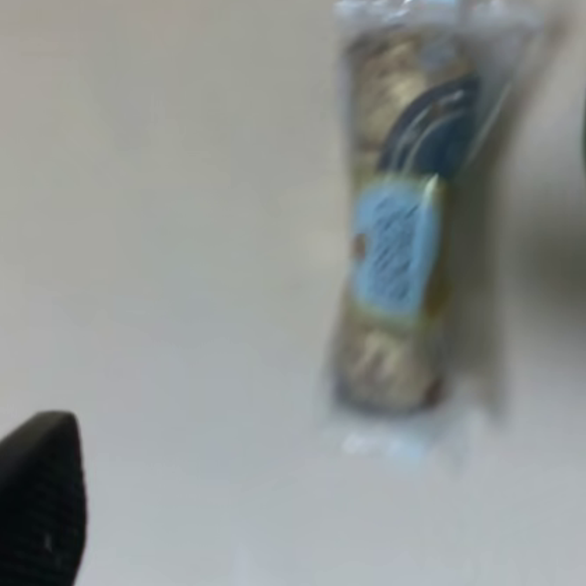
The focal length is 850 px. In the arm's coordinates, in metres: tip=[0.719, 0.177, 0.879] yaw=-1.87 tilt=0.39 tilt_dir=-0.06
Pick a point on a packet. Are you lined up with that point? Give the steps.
Packet: at (406, 221)
Where the gripper would land: (376, 367)
Gap right in the image ≈ 0.008 m
Gap up in the image ≈ 0.038 m
Image right, in the arm's axes = (cos(yaw), sin(yaw)) = (cos(-1.87), sin(-1.87)) = (-0.295, -0.956)
Image up, in the arm's axes = (-sin(yaw), cos(yaw)) = (0.956, -0.295)
Move = gap right × image right + gap up × image up = 0.008 × (-0.295, -0.956) + 0.038 × (0.956, -0.295) = (0.034, -0.019) m
New position = tip + move = (0.719, 0.177) + (0.034, -0.019) = (0.753, 0.158) m
Distance to move = √(0.034² + (-0.019)²) = 0.039 m
Lined up (within 0.02 m)? 0.039 ≥ 0.02, so no
